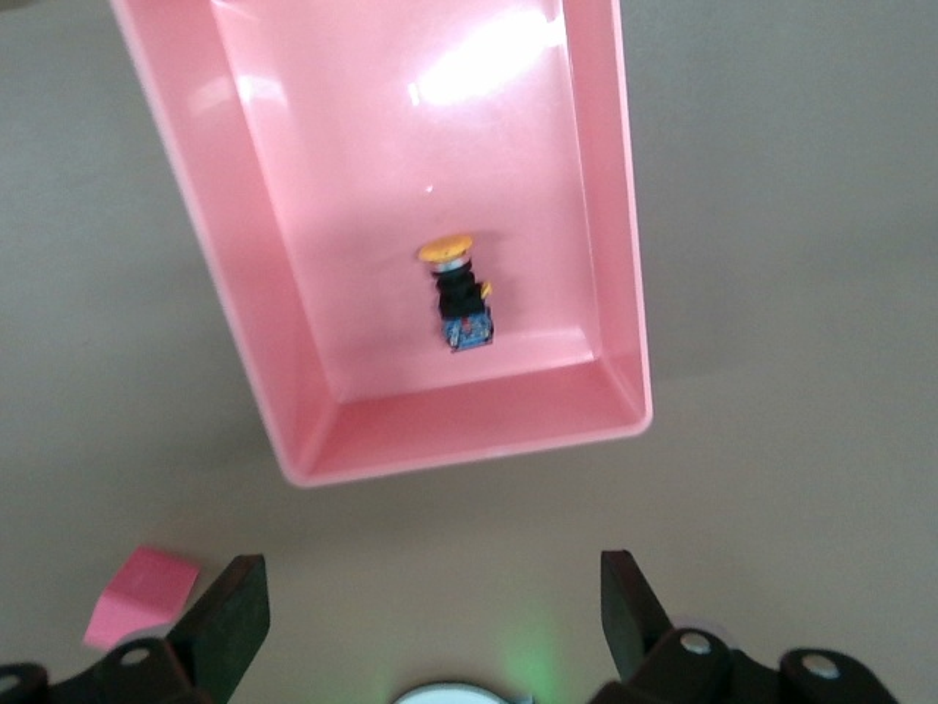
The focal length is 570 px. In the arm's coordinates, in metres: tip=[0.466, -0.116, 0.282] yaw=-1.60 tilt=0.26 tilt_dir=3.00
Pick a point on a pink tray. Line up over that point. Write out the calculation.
Pink tray: pixel (346, 132)
Where the gripper would land: (464, 306)
Error right in the picture ≈ -0.081 m
Error up in the picture ≈ 0.117 m
Picture right, in the arm's axes = (cos(yaw), sin(yaw)) = (cos(-1.60), sin(-1.60)) = (-0.029, -1.000)
Picture up, in the arm's axes = (-sin(yaw), cos(yaw)) = (1.000, -0.029)
Move = error right × picture right + error up × picture up = -0.081 × (-0.029, -1.000) + 0.117 × (1.000, -0.029) = (0.119, 0.078) m
Goal = tip + move = (0.466, -0.116) + (0.119, 0.078) = (0.585, -0.038) m
Length of the move = √(0.119² + 0.078²) = 0.142 m
Already lined up (within 0.02 m)? 0.142 ≥ 0.02, so no
